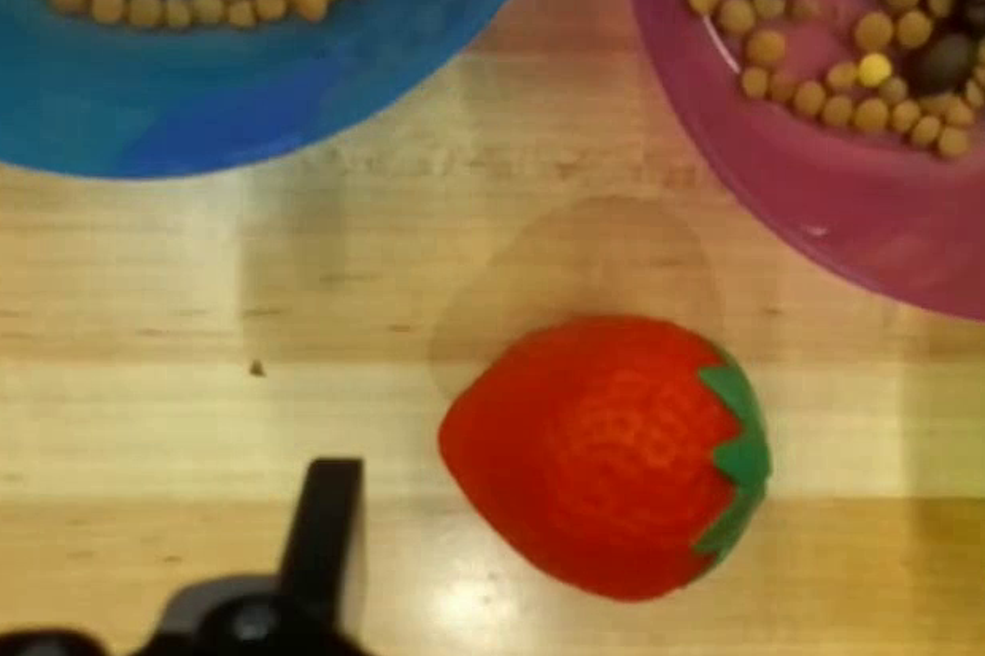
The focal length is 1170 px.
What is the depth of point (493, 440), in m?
0.178
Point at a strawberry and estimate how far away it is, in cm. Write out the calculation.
Location: (602, 445)
Endpoints: (515, 345), (724, 553)
Size in pixels = sqrt((724 - 515)**2 + (553 - 345)**2) = 295 px
Actual size ~ 4.6 cm
Depth = focal length * actual size / size in pixels = 1170 * 4.6 / 295 = 18.2 cm
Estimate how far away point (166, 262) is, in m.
0.195
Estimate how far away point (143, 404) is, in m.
0.202
